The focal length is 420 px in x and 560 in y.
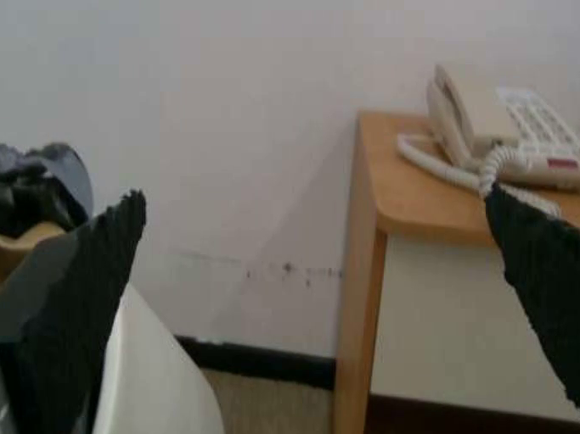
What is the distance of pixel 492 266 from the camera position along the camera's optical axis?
407 millimetres

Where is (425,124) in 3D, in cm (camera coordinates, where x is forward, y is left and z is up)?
(65.5, -21.2, 11.0)

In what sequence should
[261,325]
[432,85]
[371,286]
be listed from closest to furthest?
[371,286]
[432,85]
[261,325]

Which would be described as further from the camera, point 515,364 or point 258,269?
point 258,269

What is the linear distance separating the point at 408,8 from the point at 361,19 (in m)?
0.072

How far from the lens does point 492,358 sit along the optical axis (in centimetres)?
44.2

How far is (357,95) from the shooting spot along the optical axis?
2.271 ft

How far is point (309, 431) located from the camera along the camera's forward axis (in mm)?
793

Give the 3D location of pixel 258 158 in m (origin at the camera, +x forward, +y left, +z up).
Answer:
(0.739, 0.056, 0.078)

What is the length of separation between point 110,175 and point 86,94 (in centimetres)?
11.8

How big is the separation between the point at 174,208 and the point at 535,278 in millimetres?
734

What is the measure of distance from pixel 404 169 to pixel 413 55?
0.243m

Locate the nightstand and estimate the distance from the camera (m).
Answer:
(470, 258), 0.407 m

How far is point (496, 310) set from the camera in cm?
42.2

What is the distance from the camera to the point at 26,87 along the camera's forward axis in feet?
2.403

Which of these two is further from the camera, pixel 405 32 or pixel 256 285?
pixel 256 285

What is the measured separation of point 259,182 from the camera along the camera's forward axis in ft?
2.471

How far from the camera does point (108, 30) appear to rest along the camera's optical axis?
27.14 inches
